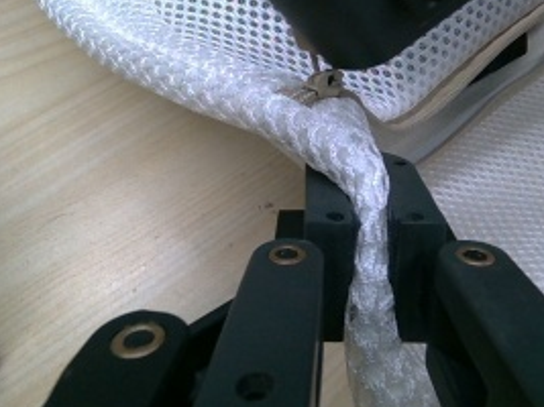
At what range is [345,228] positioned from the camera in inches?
3.08

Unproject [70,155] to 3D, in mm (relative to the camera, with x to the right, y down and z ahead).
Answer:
(-74, -18, 173)

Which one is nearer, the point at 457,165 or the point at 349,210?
the point at 349,210

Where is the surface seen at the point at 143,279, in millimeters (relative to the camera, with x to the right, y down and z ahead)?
(-41, 25, 152)

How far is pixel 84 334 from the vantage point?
0.14 metres

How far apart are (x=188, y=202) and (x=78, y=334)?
5.4cm

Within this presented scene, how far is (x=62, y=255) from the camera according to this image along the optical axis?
0.16m

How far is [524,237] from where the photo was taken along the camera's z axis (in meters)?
0.15

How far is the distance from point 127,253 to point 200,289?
0.03m

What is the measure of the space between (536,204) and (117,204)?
0.520ft

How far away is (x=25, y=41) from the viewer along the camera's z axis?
0.655 feet

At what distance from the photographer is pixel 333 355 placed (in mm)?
131

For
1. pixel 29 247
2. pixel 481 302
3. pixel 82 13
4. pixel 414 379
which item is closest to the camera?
pixel 481 302

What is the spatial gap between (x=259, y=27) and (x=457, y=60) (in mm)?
65

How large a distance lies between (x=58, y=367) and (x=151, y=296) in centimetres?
3.2

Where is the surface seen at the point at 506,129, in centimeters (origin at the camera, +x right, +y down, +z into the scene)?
(10.0, -3.2, 17.6)

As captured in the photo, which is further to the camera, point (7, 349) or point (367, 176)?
point (7, 349)

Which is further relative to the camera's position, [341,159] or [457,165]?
[457,165]

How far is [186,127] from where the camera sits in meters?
0.18

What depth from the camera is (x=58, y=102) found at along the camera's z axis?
0.18 metres

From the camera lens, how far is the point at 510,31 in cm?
14.6

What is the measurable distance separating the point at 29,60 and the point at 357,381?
18.7 cm

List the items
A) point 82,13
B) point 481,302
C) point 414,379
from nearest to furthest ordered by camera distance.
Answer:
point 481,302 < point 414,379 < point 82,13
